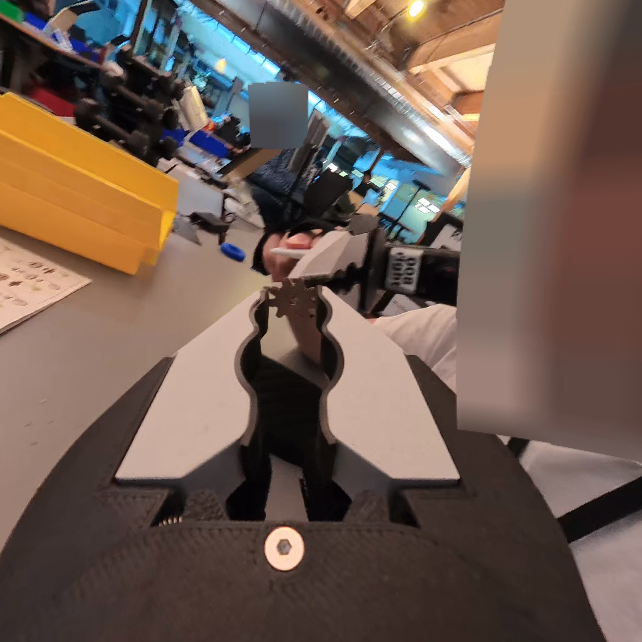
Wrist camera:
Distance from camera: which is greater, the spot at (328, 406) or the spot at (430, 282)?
The spot at (430, 282).
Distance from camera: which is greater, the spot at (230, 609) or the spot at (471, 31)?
The spot at (471, 31).
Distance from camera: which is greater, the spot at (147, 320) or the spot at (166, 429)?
The spot at (147, 320).
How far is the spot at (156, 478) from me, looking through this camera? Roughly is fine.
Approximately 61 mm.
